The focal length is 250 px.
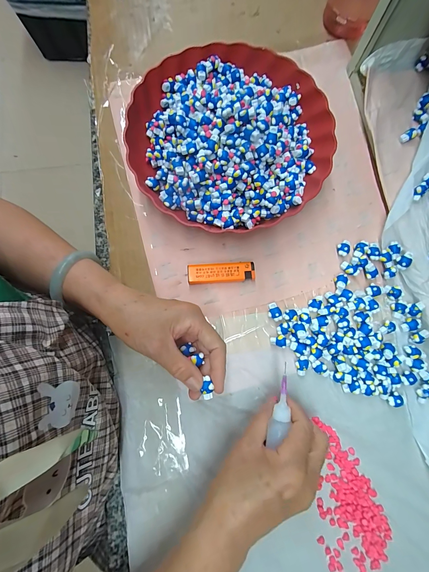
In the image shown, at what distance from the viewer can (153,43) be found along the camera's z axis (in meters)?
0.38

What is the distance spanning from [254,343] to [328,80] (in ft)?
1.31

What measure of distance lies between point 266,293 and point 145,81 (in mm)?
300

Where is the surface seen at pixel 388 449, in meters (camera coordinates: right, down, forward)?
(0.193, 0.182, 0.281)

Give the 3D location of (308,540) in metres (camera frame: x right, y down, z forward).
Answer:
(0.100, 0.270, 0.269)

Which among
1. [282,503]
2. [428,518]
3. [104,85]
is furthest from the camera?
[104,85]

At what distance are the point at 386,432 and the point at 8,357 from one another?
367 mm

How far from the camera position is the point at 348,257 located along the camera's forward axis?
31.7 centimetres

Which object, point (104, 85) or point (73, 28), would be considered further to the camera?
point (73, 28)

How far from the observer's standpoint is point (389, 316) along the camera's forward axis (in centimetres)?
30.8

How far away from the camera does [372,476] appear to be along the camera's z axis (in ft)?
0.91

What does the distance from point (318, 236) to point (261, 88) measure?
20.1 cm

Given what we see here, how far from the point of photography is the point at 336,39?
1.282 feet

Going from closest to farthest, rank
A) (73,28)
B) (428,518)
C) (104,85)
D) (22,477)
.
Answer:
(22,477), (428,518), (104,85), (73,28)

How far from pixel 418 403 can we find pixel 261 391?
0.18m

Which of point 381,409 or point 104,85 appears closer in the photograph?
point 381,409

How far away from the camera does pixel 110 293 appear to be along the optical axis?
0.24 meters

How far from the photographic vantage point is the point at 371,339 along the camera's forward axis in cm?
28.7

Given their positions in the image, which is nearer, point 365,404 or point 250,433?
point 250,433

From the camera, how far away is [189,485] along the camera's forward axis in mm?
275

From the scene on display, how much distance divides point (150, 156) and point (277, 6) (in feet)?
1.09

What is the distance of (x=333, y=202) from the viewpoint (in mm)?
336

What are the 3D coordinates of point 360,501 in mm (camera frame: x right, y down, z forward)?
(155, 228, 268)
